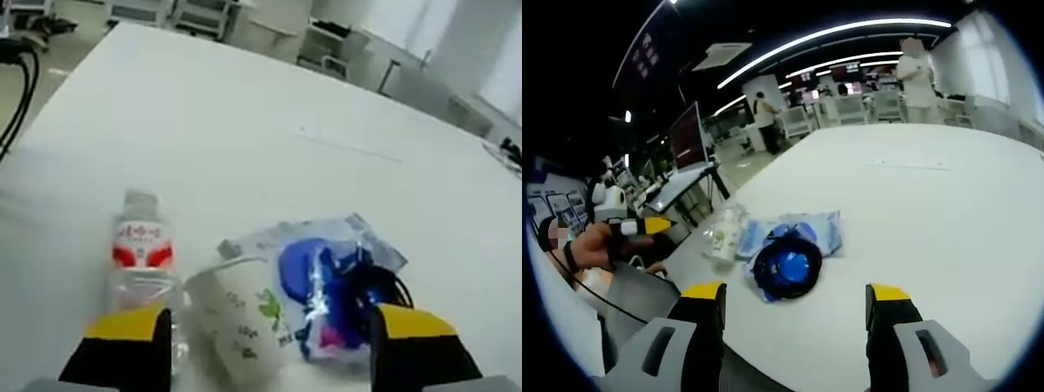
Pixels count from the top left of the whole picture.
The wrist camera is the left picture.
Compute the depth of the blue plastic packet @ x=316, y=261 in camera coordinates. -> 0.340 m
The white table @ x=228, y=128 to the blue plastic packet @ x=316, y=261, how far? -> 0.311 m
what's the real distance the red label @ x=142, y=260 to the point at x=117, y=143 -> 0.245 m
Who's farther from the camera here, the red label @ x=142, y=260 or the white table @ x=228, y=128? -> the white table
